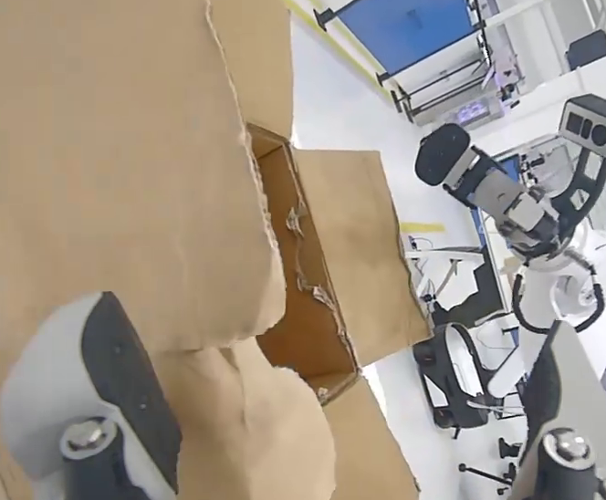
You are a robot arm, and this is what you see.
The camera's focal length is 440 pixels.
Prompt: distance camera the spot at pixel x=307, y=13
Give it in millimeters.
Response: 3215 mm, roughly.

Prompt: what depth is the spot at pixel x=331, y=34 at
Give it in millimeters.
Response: Looks like 3564 mm.

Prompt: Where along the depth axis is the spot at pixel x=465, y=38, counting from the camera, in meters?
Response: Close to 4.175 m.

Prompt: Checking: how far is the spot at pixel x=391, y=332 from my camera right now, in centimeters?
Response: The depth is 45.8 cm.

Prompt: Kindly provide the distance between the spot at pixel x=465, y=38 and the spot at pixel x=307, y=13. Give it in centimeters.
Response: Just about 180.0 cm.

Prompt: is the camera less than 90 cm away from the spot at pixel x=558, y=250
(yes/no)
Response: Yes

